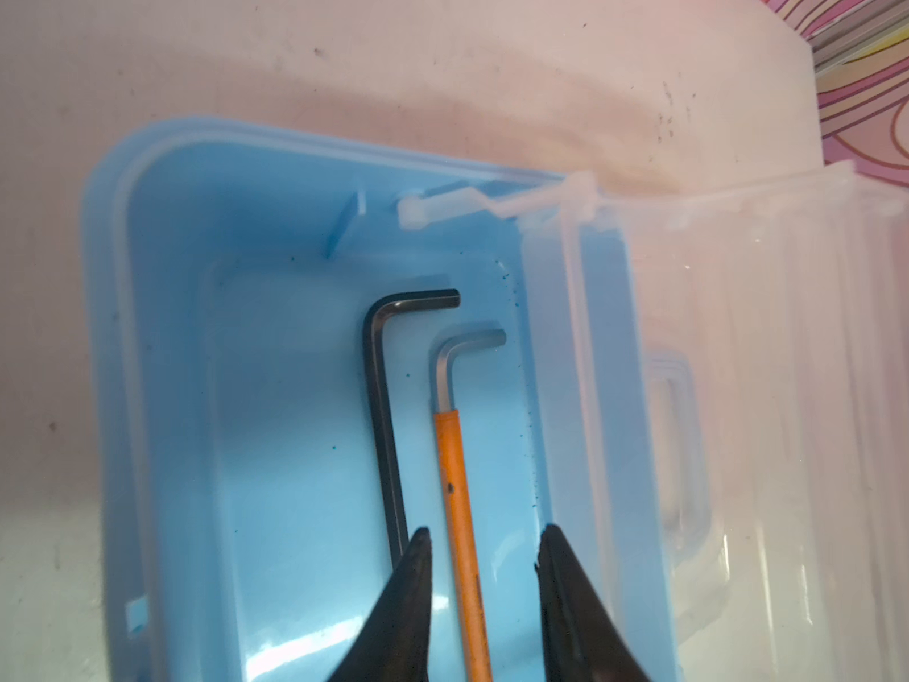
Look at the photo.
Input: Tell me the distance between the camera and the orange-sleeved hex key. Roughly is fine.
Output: 192 mm.
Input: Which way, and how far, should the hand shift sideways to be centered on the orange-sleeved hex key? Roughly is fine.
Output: Right: 3 mm.
